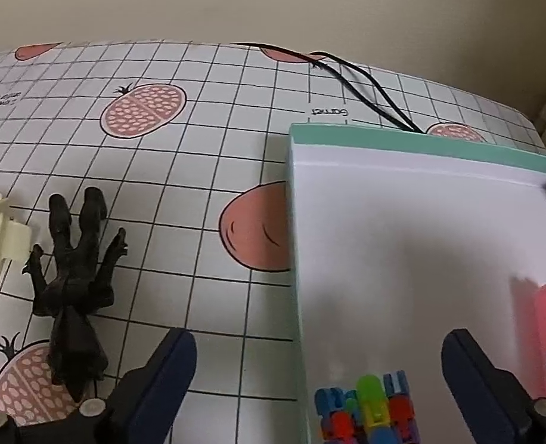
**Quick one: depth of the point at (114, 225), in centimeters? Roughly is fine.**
20 cm

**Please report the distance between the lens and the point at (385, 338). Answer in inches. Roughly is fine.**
7 in

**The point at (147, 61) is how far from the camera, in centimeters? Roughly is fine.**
30 cm

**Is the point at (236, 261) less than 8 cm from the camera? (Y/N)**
N

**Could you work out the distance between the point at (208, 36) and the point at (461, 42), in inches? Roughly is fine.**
12 in

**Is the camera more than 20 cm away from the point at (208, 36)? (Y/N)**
Y

